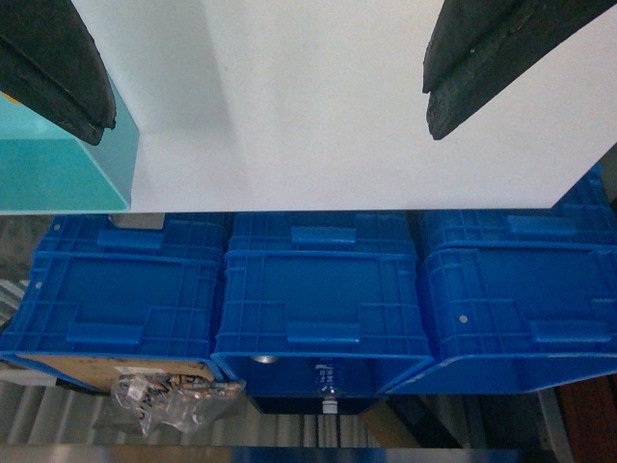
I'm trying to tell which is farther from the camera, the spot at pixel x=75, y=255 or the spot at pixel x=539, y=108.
spot at pixel x=75, y=255
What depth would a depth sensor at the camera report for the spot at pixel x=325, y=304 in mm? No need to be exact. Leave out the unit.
579
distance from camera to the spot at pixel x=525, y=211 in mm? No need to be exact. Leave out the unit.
614
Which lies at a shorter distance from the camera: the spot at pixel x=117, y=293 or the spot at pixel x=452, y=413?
spot at pixel x=117, y=293
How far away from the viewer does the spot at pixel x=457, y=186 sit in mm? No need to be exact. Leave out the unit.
546
